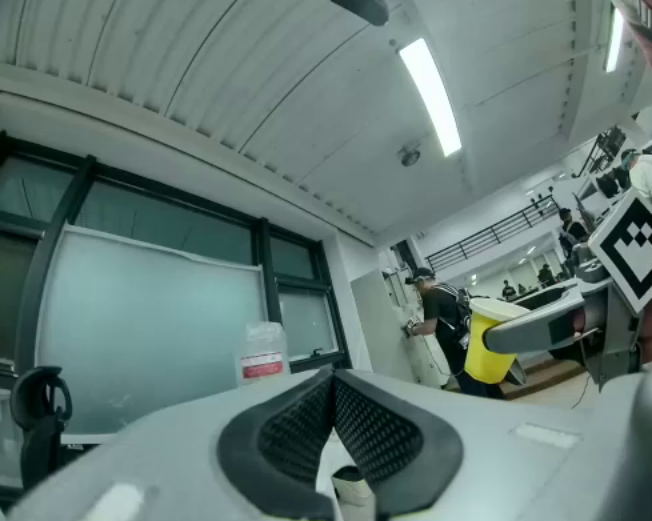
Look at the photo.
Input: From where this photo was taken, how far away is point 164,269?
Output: 1213 millimetres
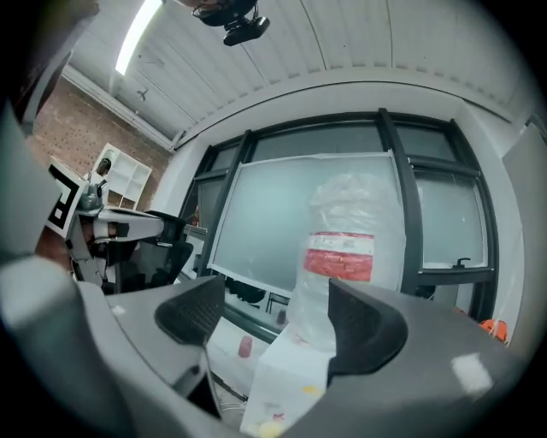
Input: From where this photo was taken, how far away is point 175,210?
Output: 1672 millimetres
